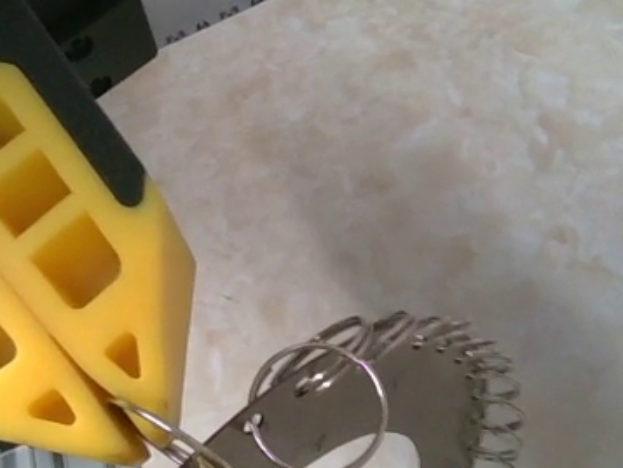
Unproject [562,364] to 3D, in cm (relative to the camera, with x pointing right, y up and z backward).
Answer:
(12.1, -6.4, -34.6)

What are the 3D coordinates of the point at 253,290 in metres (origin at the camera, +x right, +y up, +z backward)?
(-0.036, -0.035, -0.417)

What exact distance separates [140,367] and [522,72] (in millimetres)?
450

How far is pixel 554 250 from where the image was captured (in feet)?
1.281

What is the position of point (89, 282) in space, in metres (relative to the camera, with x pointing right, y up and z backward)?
(-0.034, -0.007, -0.101)

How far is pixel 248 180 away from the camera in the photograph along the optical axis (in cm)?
48.2

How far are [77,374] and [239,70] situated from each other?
19.98 inches

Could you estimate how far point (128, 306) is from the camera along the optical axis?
94 millimetres

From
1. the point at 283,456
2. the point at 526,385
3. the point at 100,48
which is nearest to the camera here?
the point at 283,456

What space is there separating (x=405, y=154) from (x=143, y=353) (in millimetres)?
386

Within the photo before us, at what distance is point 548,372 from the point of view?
344 mm

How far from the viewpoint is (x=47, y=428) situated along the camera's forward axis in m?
0.091

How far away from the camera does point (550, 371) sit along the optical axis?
1.130ft

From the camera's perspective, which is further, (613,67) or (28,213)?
(613,67)

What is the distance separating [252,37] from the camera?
1.977 ft

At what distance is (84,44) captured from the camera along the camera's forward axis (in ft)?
0.471

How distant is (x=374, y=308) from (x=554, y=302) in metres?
0.093

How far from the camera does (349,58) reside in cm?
55.0

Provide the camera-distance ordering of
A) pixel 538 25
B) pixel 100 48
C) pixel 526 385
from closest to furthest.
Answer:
pixel 100 48 < pixel 526 385 < pixel 538 25

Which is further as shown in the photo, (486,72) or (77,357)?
(486,72)

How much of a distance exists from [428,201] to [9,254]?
1.187 feet

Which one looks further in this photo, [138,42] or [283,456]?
[138,42]

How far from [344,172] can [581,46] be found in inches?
7.34
